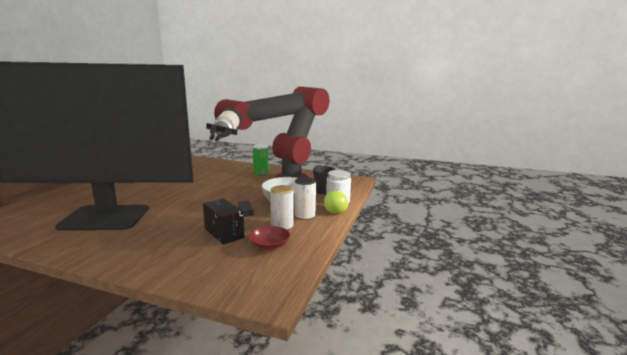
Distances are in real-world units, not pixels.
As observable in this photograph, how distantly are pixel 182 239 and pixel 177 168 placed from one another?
220 mm

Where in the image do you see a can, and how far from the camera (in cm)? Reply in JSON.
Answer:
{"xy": [260, 159], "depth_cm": 154.8}

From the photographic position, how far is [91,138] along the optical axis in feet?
3.47

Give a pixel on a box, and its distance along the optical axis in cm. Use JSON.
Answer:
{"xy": [246, 208], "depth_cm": 118.5}

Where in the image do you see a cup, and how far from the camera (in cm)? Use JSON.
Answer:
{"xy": [322, 178], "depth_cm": 134.4}

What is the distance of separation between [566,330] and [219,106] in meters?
1.77

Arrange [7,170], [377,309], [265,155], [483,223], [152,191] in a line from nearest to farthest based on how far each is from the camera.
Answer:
[7,170] < [152,191] < [265,155] < [377,309] < [483,223]

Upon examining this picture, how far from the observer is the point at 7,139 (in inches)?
41.10

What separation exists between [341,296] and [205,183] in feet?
2.92

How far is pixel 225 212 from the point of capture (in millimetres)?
997

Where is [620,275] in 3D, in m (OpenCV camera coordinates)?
(1.727, 0.551, 2.075)

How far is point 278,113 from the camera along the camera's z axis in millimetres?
1394

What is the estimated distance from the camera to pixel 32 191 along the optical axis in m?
1.29

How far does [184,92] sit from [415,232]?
1936 millimetres

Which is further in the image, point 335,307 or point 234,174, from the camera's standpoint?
point 335,307

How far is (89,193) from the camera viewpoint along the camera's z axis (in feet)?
4.38

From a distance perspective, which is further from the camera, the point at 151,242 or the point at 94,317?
the point at 94,317

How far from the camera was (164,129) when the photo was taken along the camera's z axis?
106.3 centimetres

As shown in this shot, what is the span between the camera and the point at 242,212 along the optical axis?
100.9 centimetres

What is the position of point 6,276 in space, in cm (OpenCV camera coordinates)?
(-103.7, 33.3, 124.6)
